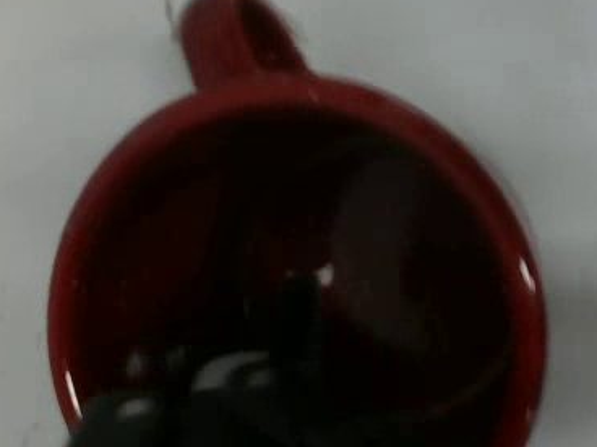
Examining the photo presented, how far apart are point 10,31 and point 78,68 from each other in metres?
0.024

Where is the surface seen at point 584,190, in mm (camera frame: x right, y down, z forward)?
(76, -9, 259)

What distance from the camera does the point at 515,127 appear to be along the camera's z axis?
261 millimetres

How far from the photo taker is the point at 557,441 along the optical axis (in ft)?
0.877

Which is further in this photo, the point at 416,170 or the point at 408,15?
the point at 408,15

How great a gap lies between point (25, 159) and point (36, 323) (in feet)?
0.162

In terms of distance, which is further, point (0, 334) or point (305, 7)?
point (0, 334)

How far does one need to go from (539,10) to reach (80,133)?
0.136 m

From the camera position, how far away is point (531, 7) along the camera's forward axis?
25.7 cm

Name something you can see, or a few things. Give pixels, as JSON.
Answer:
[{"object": "red mug", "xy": [297, 287]}]

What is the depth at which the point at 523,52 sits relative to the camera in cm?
25.9

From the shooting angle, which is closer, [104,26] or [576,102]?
[576,102]

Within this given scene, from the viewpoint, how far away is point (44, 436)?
30.3cm

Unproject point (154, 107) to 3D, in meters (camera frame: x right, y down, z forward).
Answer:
(-0.041, -0.034, 0.286)

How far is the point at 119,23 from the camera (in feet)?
0.940

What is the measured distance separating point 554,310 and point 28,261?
0.508 ft

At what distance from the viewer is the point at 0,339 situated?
0.305m

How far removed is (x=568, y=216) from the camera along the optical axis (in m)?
0.261
